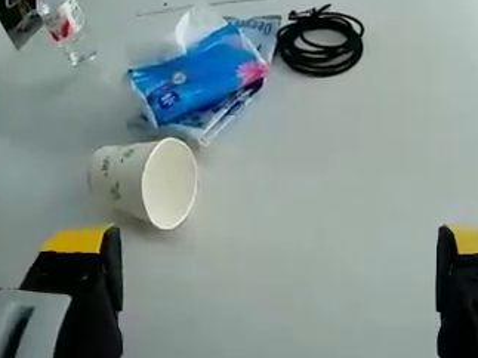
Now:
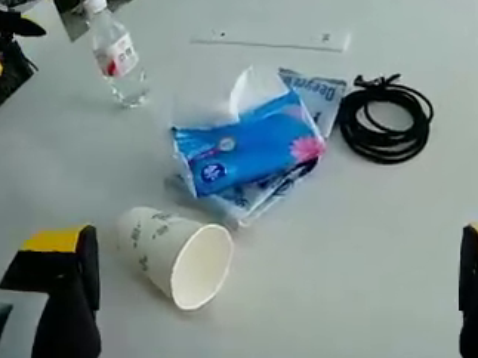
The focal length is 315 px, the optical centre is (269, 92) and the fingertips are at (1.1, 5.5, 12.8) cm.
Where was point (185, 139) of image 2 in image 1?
[141, 78]
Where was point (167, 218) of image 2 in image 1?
[132, 144]
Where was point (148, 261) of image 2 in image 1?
[120, 186]
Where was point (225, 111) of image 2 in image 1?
[173, 42]
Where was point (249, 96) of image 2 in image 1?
[193, 32]
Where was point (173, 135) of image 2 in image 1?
[130, 76]
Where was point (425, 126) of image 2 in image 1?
[358, 41]
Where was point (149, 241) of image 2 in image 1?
[118, 166]
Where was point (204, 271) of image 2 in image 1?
[174, 191]
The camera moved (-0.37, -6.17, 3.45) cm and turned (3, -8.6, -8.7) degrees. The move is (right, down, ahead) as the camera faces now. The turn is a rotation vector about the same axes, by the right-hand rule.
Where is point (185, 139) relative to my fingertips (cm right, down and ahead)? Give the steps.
Match in image 1: (141, 78)
Lens distortion: too large to triangulate
Depth by eye ≈ 29.6 cm
Right of the camera ≈ -8.2 cm
Down from the camera ≈ 4.6 cm
From the fingertips = (right, down, depth) − fingertips = (-8.2, 4.6, 29.6) − (1.1, 5.5, 12.8) = (-9.3, -0.9, 16.8) cm
Between the fingers? no
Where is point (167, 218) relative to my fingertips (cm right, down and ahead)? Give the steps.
Match in image 1: (132, 144)
Lens distortion: too large to triangulate
Depth by eye ≈ 23.9 cm
Right of the camera ≈ -8.6 cm
Down from the camera ≈ 10.5 cm
From the fingertips = (right, down, depth) − fingertips = (-8.6, 10.5, 23.9) − (1.1, 5.5, 12.8) = (-9.7, 5.0, 11.1) cm
Between the fingers? no
